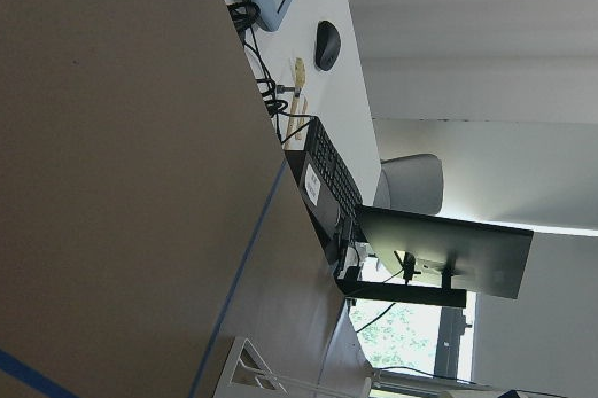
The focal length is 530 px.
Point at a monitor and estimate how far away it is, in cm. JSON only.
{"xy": [475, 257], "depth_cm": 105.6}
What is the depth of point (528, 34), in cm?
229.8
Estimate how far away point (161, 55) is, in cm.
47.1
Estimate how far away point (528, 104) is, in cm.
225.5
